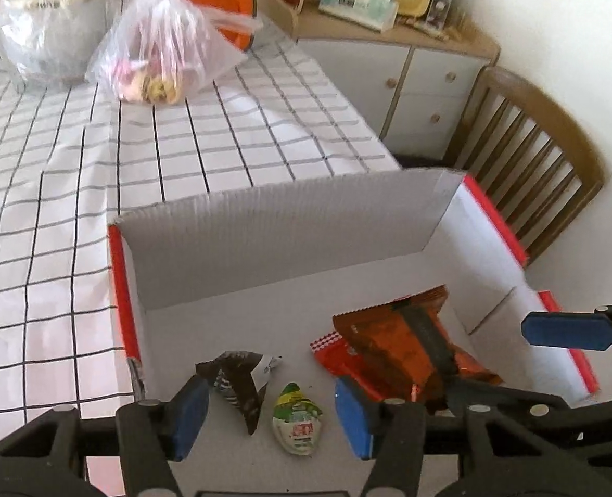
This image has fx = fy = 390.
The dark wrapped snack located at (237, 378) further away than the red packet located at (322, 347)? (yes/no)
No.

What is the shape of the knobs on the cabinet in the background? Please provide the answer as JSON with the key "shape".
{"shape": "round"}

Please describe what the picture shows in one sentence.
The picture shows an open box holding several small wrapped packets beside a table with a checked cloth, with gripper parts in the foreground and a chair and cabinet in the background.

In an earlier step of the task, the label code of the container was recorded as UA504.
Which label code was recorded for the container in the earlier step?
UA504

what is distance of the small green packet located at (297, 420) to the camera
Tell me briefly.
Around 24.7 centimetres.

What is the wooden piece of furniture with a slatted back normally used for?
It is normally used for sitting on.

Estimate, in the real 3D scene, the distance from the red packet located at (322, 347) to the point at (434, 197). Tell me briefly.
Best guess: 15.7 centimetres.

